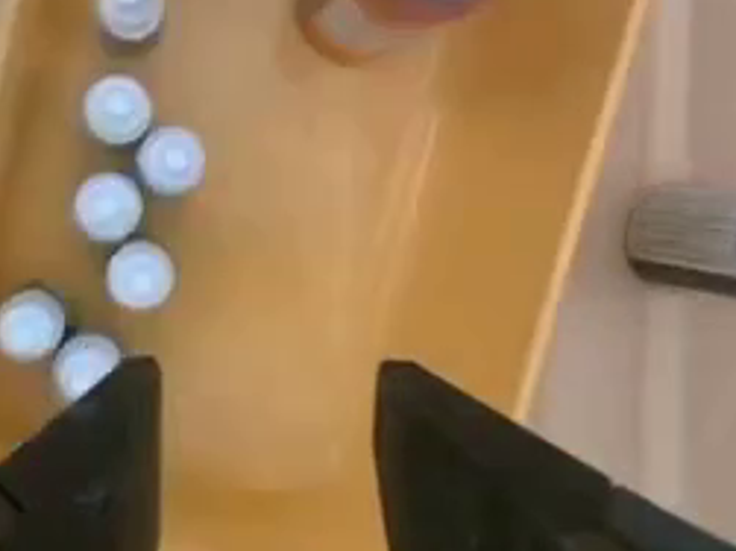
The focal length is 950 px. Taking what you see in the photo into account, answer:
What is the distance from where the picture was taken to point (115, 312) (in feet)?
0.91

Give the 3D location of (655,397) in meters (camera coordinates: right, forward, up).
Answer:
(0.088, 0.325, -0.038)

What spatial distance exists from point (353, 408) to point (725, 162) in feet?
0.46

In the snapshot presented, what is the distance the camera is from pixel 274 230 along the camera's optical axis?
28.9 centimetres

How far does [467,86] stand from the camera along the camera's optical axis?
11.34 inches

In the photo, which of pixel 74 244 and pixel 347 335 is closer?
pixel 74 244

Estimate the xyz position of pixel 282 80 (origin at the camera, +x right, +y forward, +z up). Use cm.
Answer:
(-2.6, 28.5, 5.8)

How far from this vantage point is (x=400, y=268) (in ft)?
0.98

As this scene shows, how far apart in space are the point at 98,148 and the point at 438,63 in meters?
0.10

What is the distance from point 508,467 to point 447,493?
11 millimetres

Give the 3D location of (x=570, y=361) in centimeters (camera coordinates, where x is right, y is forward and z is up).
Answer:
(6.1, 31.7, -2.7)

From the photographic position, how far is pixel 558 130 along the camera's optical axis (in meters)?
0.24

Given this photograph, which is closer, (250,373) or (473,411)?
(473,411)

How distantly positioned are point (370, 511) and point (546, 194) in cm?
10.1

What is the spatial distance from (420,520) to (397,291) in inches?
7.88

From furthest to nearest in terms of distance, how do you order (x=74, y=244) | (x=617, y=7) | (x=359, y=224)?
1. (x=359, y=224)
2. (x=74, y=244)
3. (x=617, y=7)

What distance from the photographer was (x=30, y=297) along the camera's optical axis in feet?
0.79

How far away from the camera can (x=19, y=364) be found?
26.8 centimetres

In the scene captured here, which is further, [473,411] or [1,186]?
[1,186]

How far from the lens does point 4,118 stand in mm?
234

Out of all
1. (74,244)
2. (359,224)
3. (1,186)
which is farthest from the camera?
(359,224)

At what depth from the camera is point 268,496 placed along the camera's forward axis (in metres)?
0.29

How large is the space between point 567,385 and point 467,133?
88mm
